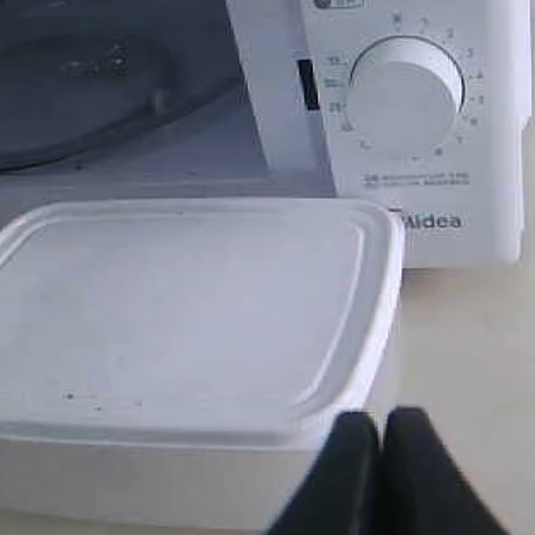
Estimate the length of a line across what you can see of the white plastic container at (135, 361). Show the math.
Physical size ≈ 14.0 cm
Edge pixels: (127, 522), (141, 201)
Size in the image = √((141 − 127)² + (522 − 201)²) = 321 px
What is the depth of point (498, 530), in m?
0.086
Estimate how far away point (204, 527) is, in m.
0.316
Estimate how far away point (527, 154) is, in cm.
49.9
